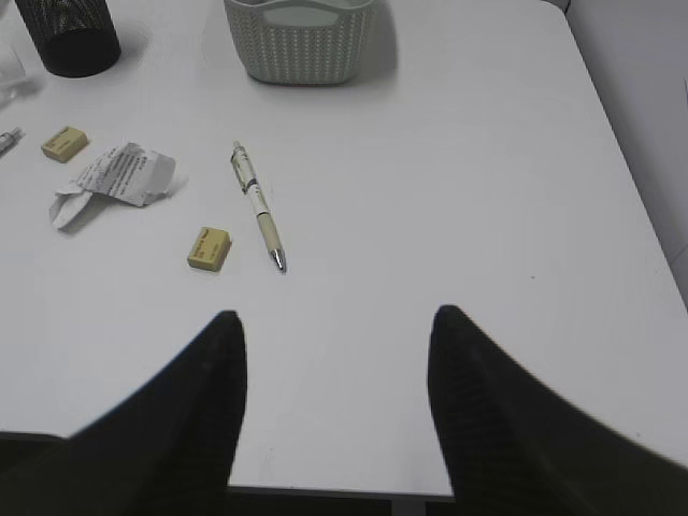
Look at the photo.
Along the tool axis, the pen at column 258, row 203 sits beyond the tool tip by 30.9 centimeters.
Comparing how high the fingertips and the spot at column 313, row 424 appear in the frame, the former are higher.
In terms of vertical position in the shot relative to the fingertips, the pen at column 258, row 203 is further up.
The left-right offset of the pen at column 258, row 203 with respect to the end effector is 6.2 centimeters left.
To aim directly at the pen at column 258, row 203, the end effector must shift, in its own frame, down.
